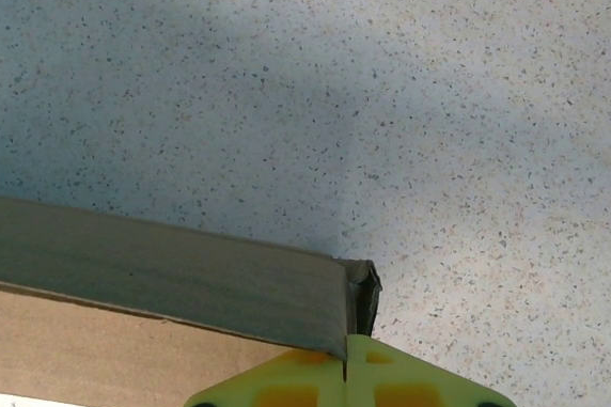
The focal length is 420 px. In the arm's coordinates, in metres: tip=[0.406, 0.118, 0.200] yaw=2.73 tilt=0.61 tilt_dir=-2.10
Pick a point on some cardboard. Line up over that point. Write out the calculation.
Cardboard: pixel (139, 304)
Where the gripper would land: (321, 297)
Gap right in the picture ≈ -0.042 m
Gap up in the picture ≈ 0.013 m
Picture right, in the arm's axes = (cos(yaw), sin(yaw)) = (cos(2.73), sin(2.73)) = (-0.916, 0.400)
Picture up, in the arm's axes = (-sin(yaw), cos(yaw)) = (-0.400, -0.916)
Move = gap right · picture right + gap up · picture up = -0.042 · (-0.916, 0.400) + 0.013 · (-0.400, -0.916) = (0.033, -0.029) m
New position = tip + move = (0.406, 0.118) + (0.033, -0.029) = (0.439, 0.089) m
Distance to move = √(0.033² + (-0.029)²) = 0.044 m
Lined up before moving (within 0.02 m)? 0.044 ≥ 0.02, so no
